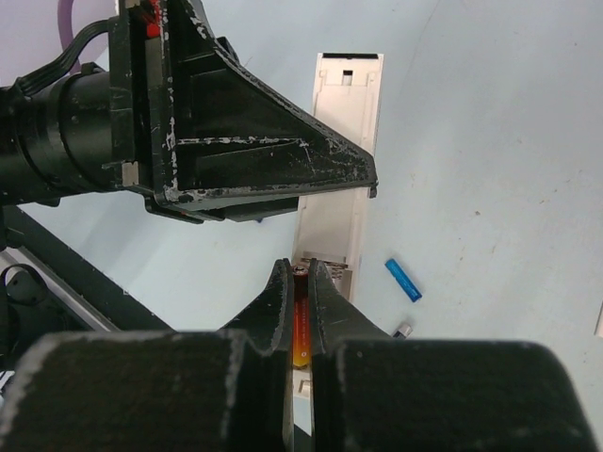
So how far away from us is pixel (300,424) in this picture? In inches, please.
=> 12.6 in
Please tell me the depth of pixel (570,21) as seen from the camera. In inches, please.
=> 15.3 in
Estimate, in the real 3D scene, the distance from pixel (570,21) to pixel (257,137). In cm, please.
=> 42.4 cm
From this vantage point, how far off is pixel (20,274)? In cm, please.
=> 42.8 cm
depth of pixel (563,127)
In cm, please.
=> 35.1 cm
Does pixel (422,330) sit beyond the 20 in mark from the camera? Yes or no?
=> No
